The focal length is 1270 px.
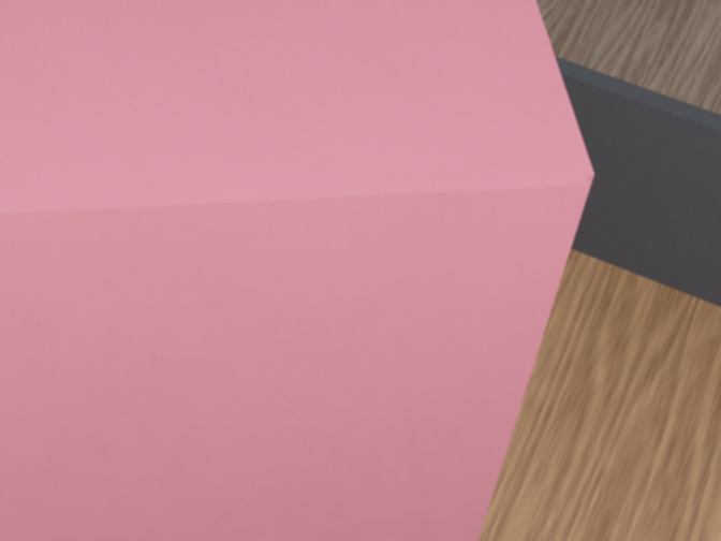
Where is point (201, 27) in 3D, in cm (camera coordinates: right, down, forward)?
(-6.6, -10.1, 52.7)

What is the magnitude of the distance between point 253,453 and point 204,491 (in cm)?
4.0

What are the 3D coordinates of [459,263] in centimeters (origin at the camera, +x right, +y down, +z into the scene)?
(4.0, -0.3, 51.3)

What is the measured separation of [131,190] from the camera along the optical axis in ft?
1.53

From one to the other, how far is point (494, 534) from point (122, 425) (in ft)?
1.98

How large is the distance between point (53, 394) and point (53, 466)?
2.37 inches

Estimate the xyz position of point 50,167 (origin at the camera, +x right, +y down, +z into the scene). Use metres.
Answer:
(-0.115, -0.038, 0.472)

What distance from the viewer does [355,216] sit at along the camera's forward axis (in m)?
0.48

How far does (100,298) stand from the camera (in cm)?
50.1

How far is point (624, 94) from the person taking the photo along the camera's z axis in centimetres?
115.5

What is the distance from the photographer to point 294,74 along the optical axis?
1.684ft

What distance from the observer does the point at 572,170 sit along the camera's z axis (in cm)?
49.0

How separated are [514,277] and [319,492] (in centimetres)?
18.3

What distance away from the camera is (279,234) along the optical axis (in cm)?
48.5

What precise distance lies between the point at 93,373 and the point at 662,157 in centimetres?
77.0

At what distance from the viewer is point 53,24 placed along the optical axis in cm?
52.2

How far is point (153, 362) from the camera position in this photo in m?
0.54
